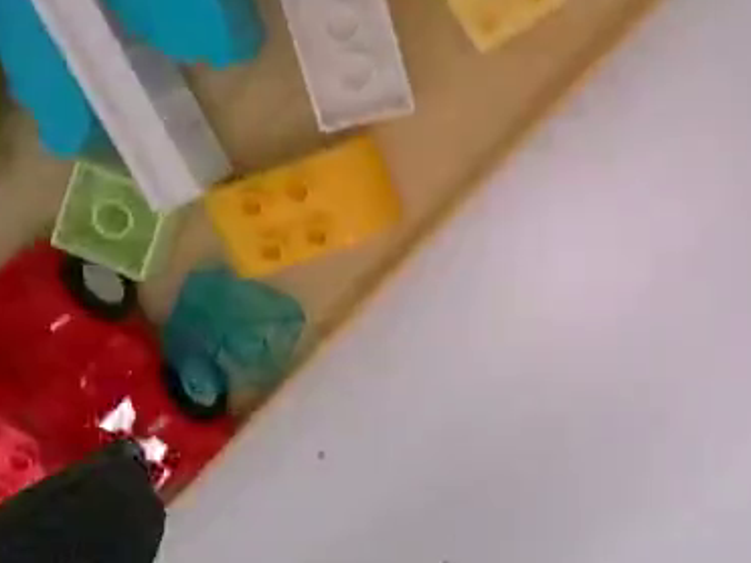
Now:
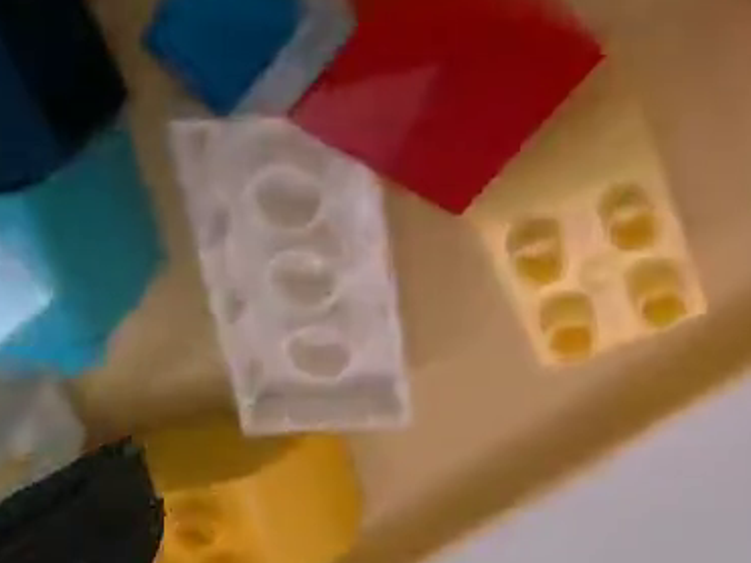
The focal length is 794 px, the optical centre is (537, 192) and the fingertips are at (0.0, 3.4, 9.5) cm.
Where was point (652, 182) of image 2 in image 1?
out of view
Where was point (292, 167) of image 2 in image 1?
out of view
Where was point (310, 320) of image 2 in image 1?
[348, 54]
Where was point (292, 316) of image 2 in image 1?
[338, 52]
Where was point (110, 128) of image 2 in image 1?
out of view
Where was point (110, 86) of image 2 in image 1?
out of view
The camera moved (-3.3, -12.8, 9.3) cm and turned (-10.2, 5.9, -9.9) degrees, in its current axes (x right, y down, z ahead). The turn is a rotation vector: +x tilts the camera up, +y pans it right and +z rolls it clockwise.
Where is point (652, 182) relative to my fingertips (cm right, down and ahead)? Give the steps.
Same point in image 1: out of view, so can't triangulate
Depth ≈ 13.5 cm
Right of the camera = (x - centre x) × depth / focal length = (652 - 537) × 13.5 / 794 = 2.0 cm
Down from the camera = (y - centre y) × depth / focal length = (182 - 192) × 13.5 / 794 = -0.2 cm
From the fingertips = (right, down, depth) - fingertips = (2.0, -0.2, 13.5) - (0.0, 3.4, 9.5) = (2.0, -3.6, 4.0) cm
Between the fingers? no
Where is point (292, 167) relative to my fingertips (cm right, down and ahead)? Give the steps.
Same point in image 1: out of view, so can't triangulate
Depth ≈ 13.4 cm
Right of the camera = (x - centre x) × depth / focal length = (292 - 537) × 13.4 / 794 = -4.1 cm
Down from the camera = (y - centre y) × depth / focal length = (167 - 192) × 13.4 / 794 = -0.4 cm
From the fingertips = (right, down, depth) - fingertips = (-4.1, -0.4, 13.4) - (0.0, 3.4, 9.5) = (-4.1, -3.8, 3.9) cm
Between the fingers? no
